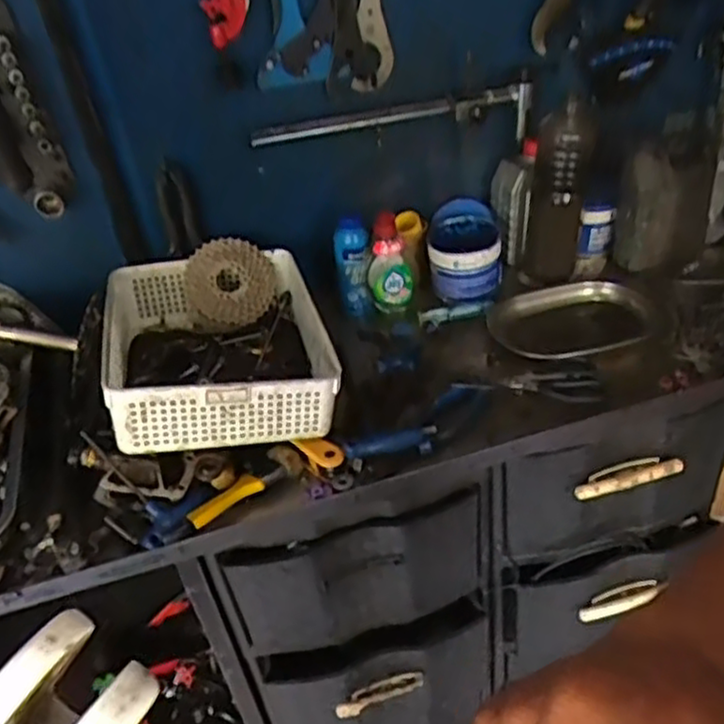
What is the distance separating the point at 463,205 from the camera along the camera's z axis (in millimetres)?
1055

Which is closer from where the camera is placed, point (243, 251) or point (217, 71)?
point (217, 71)

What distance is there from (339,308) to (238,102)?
30.9cm

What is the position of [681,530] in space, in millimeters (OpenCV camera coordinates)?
(439, 231, 1004)

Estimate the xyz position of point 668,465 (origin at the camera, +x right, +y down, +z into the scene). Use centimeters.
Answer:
(37.2, 12.6, 88.9)

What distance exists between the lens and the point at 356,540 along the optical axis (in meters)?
0.817

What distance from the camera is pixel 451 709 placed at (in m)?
1.037

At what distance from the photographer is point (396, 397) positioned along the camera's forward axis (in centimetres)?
94.2

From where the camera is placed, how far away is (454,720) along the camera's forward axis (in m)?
1.083

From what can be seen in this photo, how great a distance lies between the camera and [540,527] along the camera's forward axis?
0.929 metres

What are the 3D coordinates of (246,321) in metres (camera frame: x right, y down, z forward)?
(-0.156, -0.055, 0.984)

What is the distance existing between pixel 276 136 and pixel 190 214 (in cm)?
15.5

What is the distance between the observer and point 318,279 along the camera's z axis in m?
1.048

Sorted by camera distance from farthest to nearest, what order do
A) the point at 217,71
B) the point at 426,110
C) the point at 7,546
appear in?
the point at 426,110 → the point at 217,71 → the point at 7,546

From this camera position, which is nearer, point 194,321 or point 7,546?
point 7,546

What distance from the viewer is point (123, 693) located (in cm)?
12.2

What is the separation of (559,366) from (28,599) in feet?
2.057

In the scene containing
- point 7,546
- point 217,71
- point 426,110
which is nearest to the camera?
point 7,546

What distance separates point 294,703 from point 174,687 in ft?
1.504

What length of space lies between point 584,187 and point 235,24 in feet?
1.606

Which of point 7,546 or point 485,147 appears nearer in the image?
point 7,546

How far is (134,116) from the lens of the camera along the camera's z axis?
0.876 m

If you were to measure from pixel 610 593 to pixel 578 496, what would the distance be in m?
0.172
